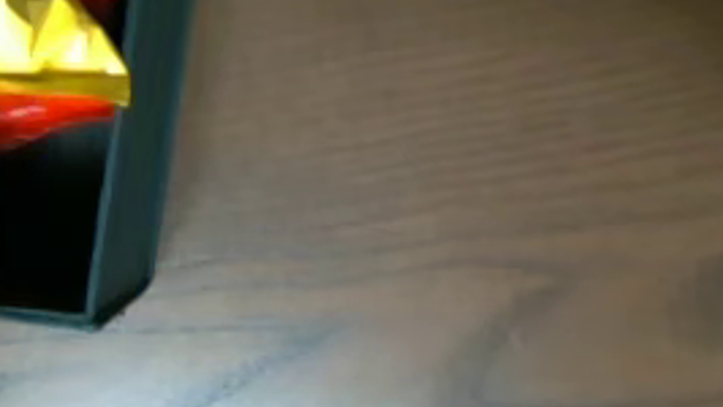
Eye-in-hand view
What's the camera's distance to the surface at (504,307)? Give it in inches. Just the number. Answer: 12.5
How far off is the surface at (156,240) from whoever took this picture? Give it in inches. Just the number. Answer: 11.9
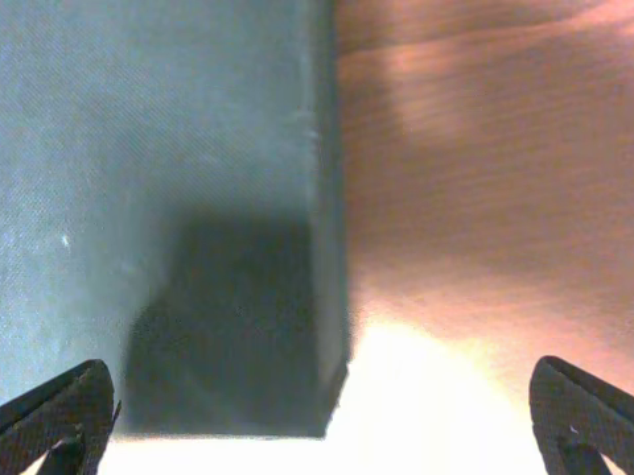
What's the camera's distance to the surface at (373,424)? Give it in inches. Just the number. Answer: 7.0
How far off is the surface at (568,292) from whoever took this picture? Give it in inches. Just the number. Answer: 6.7
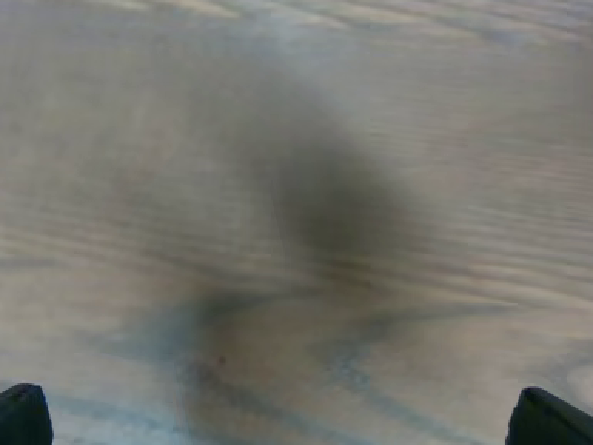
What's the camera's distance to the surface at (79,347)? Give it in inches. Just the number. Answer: 9.8
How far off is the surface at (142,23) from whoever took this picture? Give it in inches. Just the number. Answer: 13.0
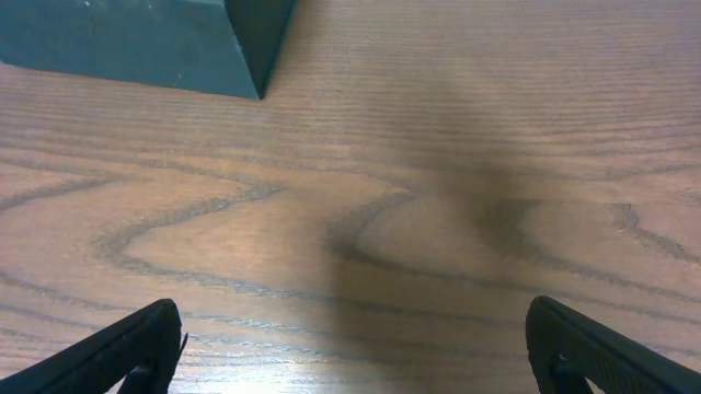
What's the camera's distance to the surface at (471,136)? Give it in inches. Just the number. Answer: 9.3
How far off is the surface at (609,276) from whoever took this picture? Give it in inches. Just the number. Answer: 7.9
